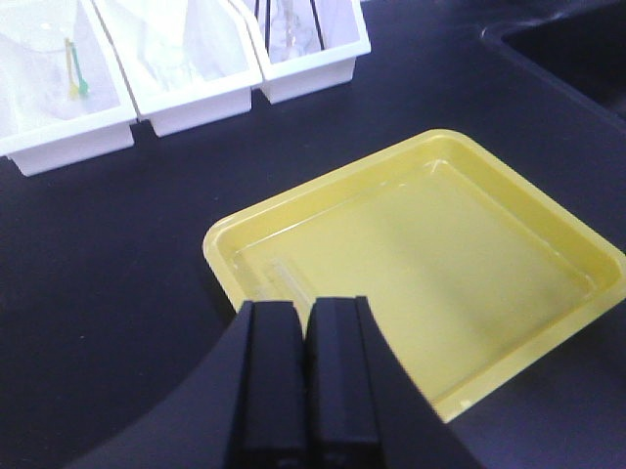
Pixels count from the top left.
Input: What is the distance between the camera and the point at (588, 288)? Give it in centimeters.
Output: 44
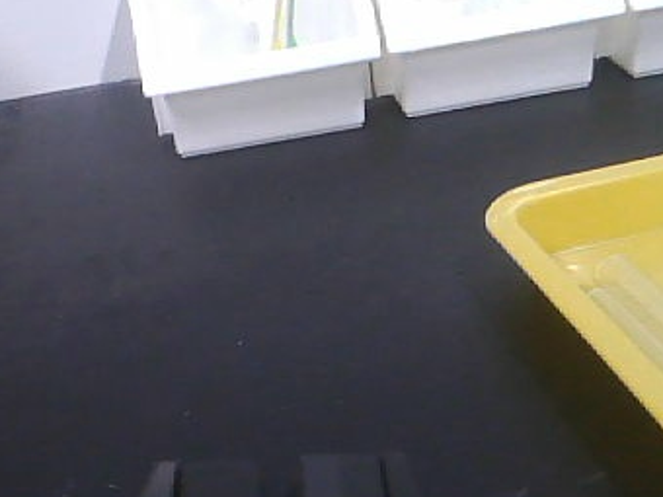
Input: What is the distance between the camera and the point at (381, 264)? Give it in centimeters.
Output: 49
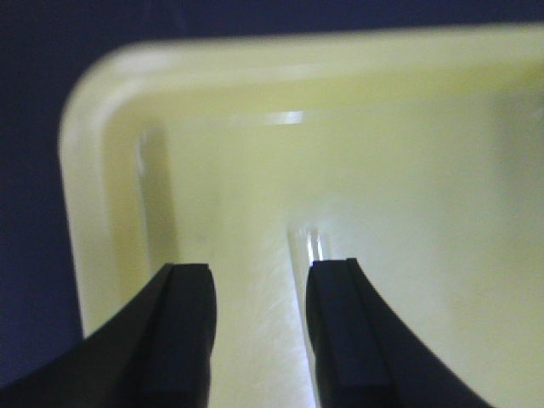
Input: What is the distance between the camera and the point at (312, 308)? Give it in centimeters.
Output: 10
